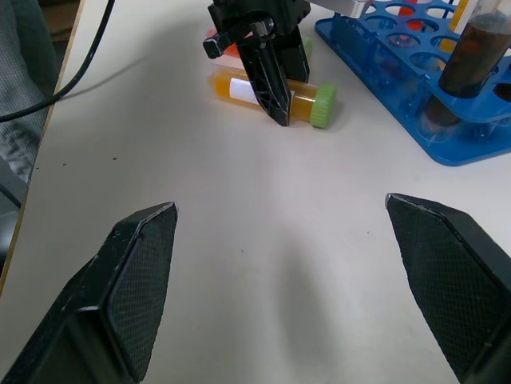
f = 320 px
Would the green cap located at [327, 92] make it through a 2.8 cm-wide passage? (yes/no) yes
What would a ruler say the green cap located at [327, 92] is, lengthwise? ~3.5 cm
